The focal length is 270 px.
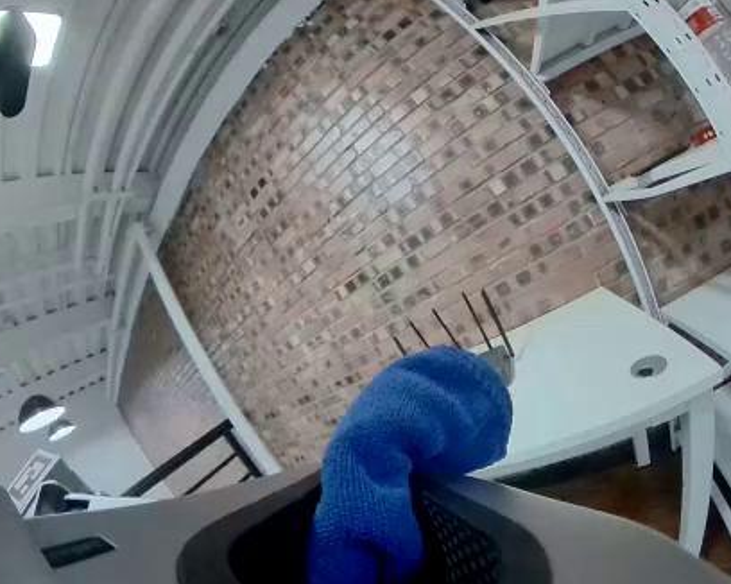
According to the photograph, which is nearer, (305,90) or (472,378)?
(472,378)

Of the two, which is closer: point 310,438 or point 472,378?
point 472,378

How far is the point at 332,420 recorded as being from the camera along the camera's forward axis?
1.379 meters

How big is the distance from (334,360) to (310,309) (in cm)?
27.7

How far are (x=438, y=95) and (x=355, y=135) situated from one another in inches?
13.52

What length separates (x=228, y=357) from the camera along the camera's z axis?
1.718m

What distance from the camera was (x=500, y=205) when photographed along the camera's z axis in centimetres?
84.1

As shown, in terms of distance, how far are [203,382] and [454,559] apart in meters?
2.462

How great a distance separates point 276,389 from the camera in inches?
60.60

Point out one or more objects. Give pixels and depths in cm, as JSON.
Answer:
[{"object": "blue cloth", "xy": [389, 480], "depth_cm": 7.2}]

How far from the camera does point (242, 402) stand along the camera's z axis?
5.793ft

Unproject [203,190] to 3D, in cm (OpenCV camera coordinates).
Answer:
(-98.6, -64.1, 150.9)

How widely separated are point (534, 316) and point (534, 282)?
0.120 m

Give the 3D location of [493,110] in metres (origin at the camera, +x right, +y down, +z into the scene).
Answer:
(0.419, -0.620, 0.788)

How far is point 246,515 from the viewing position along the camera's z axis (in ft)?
0.180

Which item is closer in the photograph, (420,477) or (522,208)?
(420,477)

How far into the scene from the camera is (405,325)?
1079 millimetres

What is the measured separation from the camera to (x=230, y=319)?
1614 millimetres
